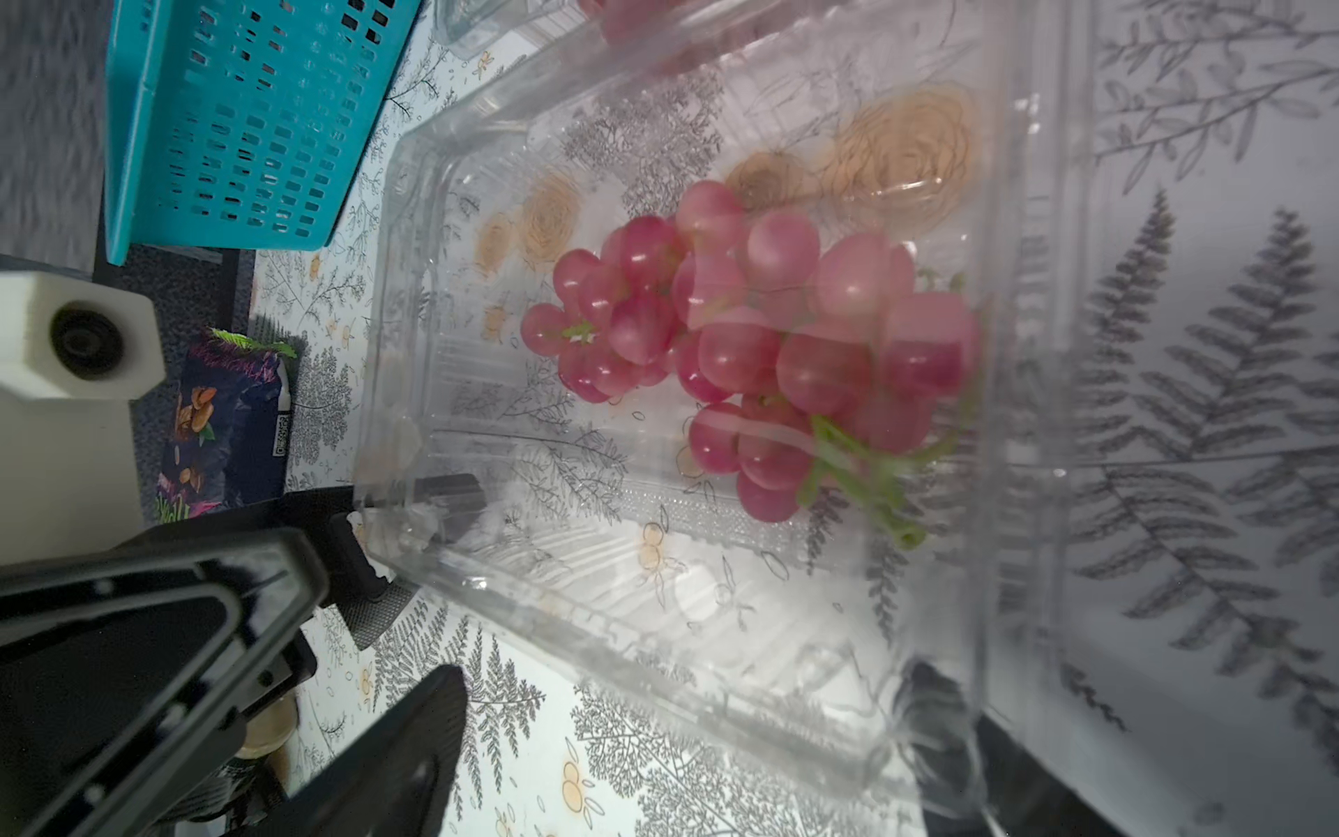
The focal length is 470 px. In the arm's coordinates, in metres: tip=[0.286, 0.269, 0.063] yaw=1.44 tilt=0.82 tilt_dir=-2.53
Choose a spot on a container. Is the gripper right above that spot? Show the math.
Container: pixel (820, 637)
Where the gripper would land: (784, 625)
Error right in the picture ≈ 0.010 m
Error up in the picture ≈ -0.001 m
Picture right, in the arm's axes = (cos(yaw), sin(yaw)) = (cos(1.44), sin(1.44)) = (0.130, 0.991)
Picture up, in the arm's axes = (-sin(yaw), cos(yaw)) = (-0.991, 0.130)
Move = error right × picture right + error up × picture up = 0.010 × (0.130, 0.991) + (-0.001) × (-0.991, 0.130) = (0.002, 0.010) m
Goal = tip + move = (0.286, 0.269) + (0.002, 0.010) = (0.288, 0.279) m
Length of the move = √(0.002² + 0.010²) = 0.010 m
Lined up (within 0.02 m)? 0.010 < 0.02, so yes
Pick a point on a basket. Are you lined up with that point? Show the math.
Basket: pixel (244, 88)
Where the gripper would land: (784, 625)
Error right in the picture ≈ -0.289 m
Error up in the picture ≈ 0.243 m
Picture right, in the arm's axes = (cos(yaw), sin(yaw)) = (cos(1.44), sin(1.44)) = (0.130, 0.991)
Picture up, in the arm's axes = (-sin(yaw), cos(yaw)) = (-0.991, 0.130)
Move = error right × picture right + error up × picture up = -0.289 × (0.130, 0.991) + 0.243 × (-0.991, 0.130) = (-0.278, -0.255) m
Goal = tip + move = (0.286, 0.269) + (-0.278, -0.255) = (0.008, 0.014) m
Length of the move = √((-0.278)² + (-0.255)²) = 0.377 m
Lined up (within 0.02 m)? 0.377 ≥ 0.02, so no
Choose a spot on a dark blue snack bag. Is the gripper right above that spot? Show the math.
Dark blue snack bag: pixel (225, 451)
Where the gripper would land: (784, 625)
Error right in the picture ≈ -0.438 m
Error up in the picture ≈ 0.054 m
Picture right, in the arm's axes = (cos(yaw), sin(yaw)) = (cos(1.44), sin(1.44)) = (0.130, 0.991)
Picture up, in the arm's axes = (-sin(yaw), cos(yaw)) = (-0.991, 0.130)
Move = error right × picture right + error up × picture up = -0.438 × (0.130, 0.991) + 0.054 × (-0.991, 0.130) = (-0.110, -0.427) m
Goal = tip + move = (0.286, 0.269) + (-0.110, -0.427) = (0.176, -0.158) m
Length of the move = √((-0.110)² + (-0.427)²) = 0.441 m
Lined up (within 0.02 m)? 0.441 ≥ 0.02, so no
